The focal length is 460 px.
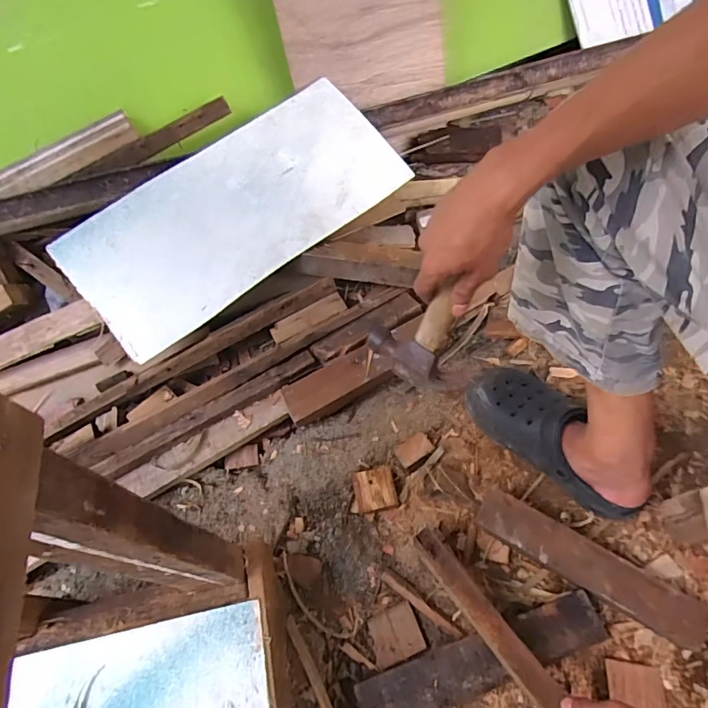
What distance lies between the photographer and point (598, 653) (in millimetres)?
582

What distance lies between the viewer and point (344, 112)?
860mm

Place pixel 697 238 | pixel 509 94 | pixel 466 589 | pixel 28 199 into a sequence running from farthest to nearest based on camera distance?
1. pixel 509 94
2. pixel 28 199
3. pixel 466 589
4. pixel 697 238

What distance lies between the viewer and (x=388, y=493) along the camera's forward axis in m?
0.696

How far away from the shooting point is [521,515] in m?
0.626

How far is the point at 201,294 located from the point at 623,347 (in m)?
0.629

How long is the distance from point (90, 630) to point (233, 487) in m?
0.254

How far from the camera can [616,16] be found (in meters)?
1.130

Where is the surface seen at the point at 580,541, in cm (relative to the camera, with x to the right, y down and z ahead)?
(29.4, 24.4, 60.0)

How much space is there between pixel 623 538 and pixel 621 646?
5.18 inches

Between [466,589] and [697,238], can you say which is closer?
[697,238]

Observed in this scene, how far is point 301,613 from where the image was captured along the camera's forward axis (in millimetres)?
646

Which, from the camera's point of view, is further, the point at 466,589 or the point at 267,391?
the point at 267,391

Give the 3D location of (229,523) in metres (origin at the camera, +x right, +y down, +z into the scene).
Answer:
(-0.193, 0.263, 0.715)

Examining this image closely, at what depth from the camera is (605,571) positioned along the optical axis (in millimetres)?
580

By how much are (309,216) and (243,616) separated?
623 millimetres

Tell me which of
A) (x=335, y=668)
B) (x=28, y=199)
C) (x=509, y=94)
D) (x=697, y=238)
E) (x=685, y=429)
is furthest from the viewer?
(x=509, y=94)

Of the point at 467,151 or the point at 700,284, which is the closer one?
the point at 700,284

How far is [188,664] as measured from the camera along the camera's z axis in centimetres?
52.4

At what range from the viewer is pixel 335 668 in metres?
0.621

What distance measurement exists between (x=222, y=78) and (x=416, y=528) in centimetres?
107.2

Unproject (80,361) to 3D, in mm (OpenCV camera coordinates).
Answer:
(-499, 14, 840)

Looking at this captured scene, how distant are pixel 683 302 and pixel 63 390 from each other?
3.049 feet
